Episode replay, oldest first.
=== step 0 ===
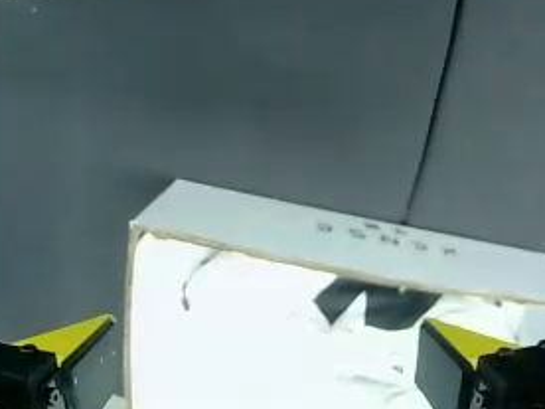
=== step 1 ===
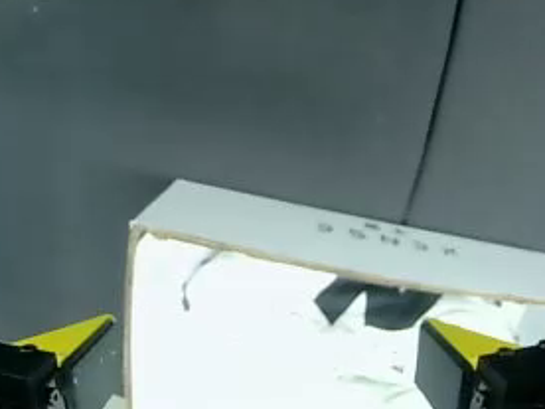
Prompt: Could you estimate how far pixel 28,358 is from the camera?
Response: 2.9 inches

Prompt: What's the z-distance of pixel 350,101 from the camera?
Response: 12.9 inches

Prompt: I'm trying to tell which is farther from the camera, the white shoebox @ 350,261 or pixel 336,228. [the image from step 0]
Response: pixel 336,228

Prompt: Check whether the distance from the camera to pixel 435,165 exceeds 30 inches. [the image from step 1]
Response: no

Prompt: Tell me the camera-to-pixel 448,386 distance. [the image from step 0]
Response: 4.0 inches

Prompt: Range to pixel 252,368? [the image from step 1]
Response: 12.2 inches

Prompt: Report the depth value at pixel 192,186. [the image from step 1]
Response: 14.0 inches

